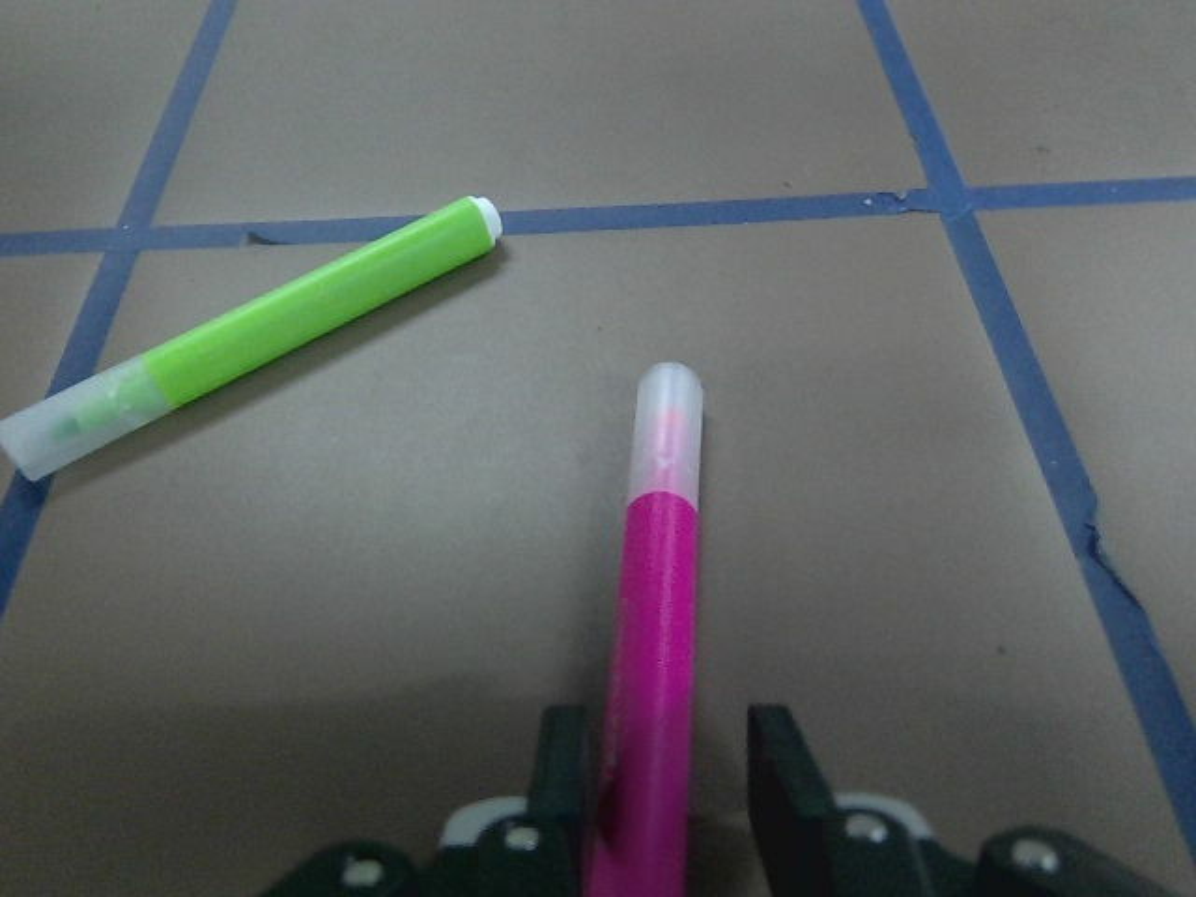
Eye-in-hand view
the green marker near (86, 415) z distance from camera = 20 centimeters
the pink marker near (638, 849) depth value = 14 centimeters
